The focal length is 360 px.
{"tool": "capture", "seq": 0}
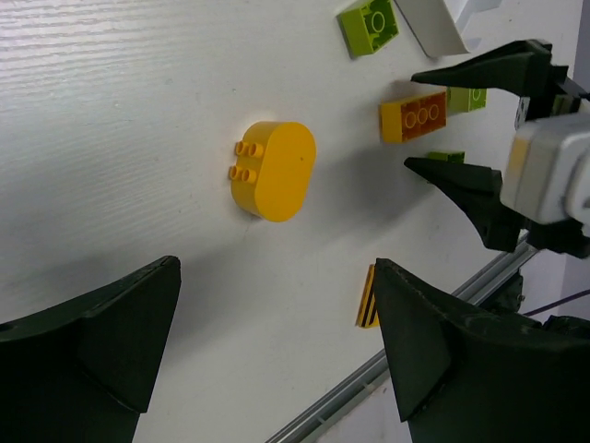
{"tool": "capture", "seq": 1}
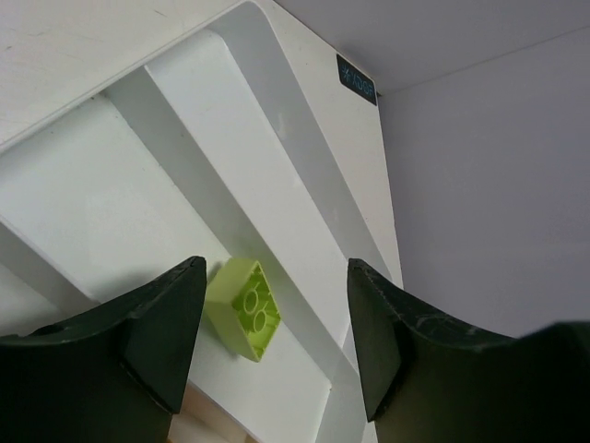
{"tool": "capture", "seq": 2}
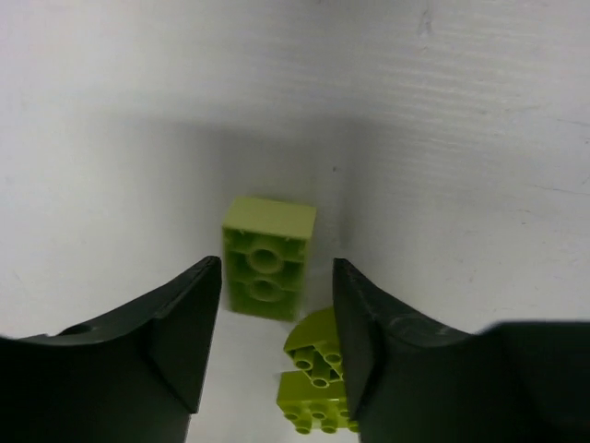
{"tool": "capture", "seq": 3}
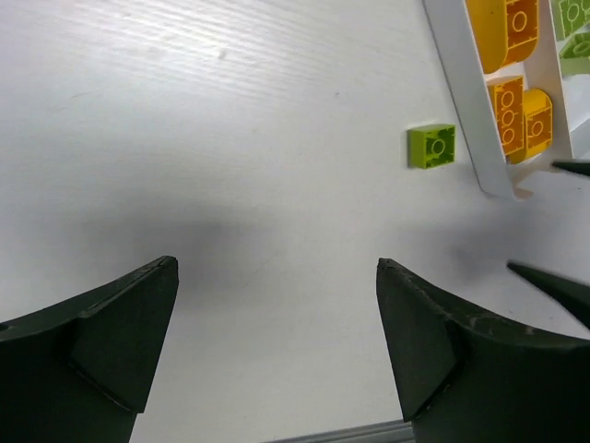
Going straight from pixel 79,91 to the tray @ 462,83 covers 0.28 meters.
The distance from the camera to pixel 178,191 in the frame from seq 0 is 0.22 meters.
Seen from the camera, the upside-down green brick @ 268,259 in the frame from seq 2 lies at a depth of 0.13 meters.
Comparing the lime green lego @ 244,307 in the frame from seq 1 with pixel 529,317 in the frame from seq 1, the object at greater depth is pixel 529,317 in the frame from seq 1.
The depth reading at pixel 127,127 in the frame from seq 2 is 0.13 meters.
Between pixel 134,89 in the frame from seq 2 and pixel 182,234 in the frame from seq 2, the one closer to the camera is pixel 134,89 in the frame from seq 2.
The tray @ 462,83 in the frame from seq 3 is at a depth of 0.29 meters.
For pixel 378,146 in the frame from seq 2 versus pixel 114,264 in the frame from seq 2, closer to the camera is pixel 378,146 in the frame from seq 2.
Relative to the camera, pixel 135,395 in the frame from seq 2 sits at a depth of 0.07 meters.
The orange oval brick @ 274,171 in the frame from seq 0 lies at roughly 0.22 meters from the camera.
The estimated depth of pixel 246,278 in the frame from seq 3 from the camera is 0.30 meters.
